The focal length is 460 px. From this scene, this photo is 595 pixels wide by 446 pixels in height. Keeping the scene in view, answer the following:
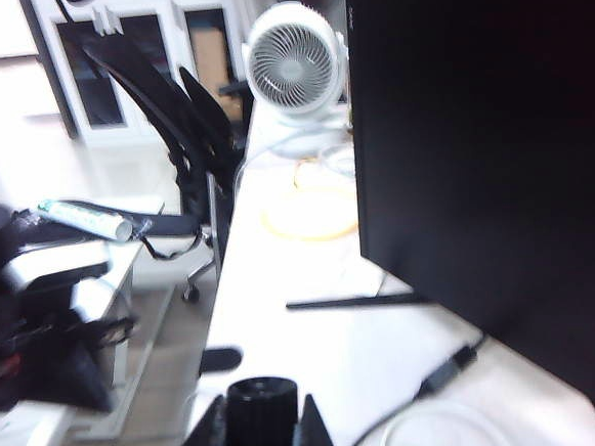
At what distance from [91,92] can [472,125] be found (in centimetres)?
329.1

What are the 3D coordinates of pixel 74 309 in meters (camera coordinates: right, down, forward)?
(-0.200, 0.078, 0.426)

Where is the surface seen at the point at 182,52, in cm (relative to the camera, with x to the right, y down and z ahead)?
(-74.5, -110.9, 306.5)

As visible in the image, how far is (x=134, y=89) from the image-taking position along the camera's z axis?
141.0cm

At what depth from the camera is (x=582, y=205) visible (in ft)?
1.140

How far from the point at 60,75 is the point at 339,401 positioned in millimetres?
3327

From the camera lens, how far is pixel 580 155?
0.334 meters

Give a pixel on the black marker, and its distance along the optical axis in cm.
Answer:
(263, 420), 8.5 cm

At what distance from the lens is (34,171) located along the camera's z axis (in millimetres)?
3034

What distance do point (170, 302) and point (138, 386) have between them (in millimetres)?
381

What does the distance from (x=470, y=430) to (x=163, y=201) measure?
4.731 ft

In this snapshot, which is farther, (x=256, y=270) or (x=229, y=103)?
(x=229, y=103)

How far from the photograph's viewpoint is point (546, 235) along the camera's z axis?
0.385 metres

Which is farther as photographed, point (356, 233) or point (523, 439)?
point (356, 233)

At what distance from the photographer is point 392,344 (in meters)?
0.564

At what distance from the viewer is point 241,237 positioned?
2.616 ft

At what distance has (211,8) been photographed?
115.50 inches

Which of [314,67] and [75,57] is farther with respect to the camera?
[75,57]
